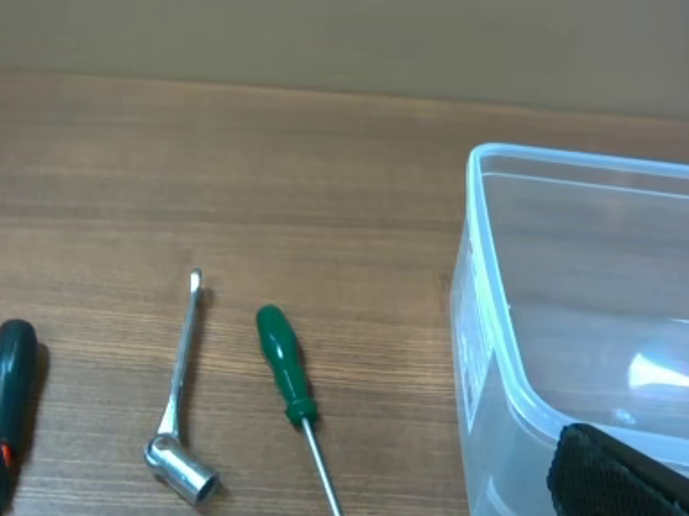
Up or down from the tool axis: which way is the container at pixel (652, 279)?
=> Down.
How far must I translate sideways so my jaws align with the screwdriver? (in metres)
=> Left by 0.004 meters.
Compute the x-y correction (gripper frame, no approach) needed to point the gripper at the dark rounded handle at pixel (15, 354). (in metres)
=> Left by 0.130 meters, down by 0.099 meters.
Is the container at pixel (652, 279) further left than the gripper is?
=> No.
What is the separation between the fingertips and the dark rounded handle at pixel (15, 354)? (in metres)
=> 0.227 meters.
